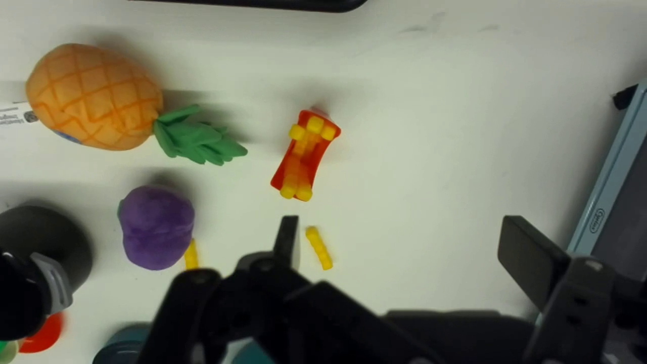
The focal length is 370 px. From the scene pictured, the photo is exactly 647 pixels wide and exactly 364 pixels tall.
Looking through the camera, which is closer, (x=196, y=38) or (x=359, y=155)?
(x=196, y=38)

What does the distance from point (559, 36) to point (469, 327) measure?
35.0 cm

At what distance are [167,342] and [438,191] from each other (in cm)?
34.9

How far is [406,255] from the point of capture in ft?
1.394

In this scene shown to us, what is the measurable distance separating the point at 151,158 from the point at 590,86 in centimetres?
43.6

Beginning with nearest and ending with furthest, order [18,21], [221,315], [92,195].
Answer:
[221,315] → [18,21] → [92,195]

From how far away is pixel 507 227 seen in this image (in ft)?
0.507

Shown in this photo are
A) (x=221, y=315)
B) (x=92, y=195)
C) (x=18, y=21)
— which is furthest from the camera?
(x=92, y=195)

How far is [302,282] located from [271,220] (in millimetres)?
302

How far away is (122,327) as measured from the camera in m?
0.454

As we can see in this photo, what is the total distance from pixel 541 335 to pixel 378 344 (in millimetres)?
34

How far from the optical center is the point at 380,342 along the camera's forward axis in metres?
0.076

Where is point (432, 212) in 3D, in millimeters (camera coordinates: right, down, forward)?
(118, 32, 405)

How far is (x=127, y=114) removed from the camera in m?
0.296

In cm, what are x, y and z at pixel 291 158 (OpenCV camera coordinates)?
(-2.9, -2.2, 32.7)

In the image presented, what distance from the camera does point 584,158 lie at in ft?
1.264

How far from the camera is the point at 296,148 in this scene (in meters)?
0.326

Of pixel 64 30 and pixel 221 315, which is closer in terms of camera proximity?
pixel 221 315

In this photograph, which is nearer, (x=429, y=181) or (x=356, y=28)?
(x=356, y=28)

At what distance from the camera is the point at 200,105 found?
1.164 feet

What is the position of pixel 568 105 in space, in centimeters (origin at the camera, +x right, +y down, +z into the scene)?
(23.8, -7.6, 36.4)

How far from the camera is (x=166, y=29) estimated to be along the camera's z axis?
1.087ft

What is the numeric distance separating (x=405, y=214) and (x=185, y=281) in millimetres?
324
